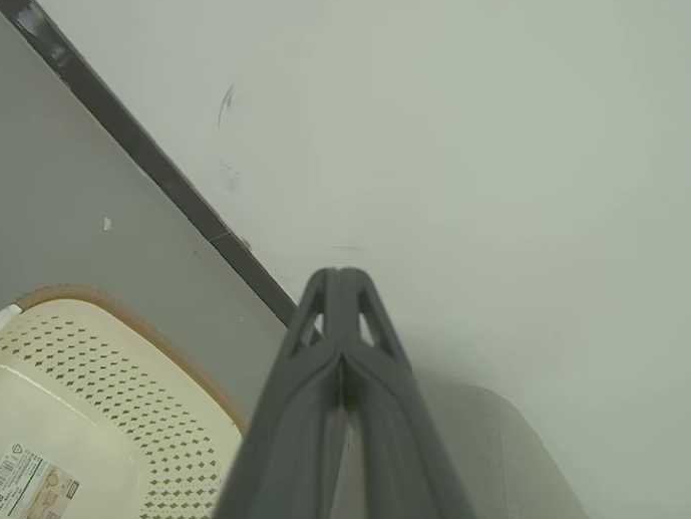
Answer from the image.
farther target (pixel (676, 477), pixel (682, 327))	pixel (676, 477)
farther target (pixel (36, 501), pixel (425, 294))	pixel (425, 294)
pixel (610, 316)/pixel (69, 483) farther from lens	pixel (610, 316)
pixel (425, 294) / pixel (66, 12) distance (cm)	60.2
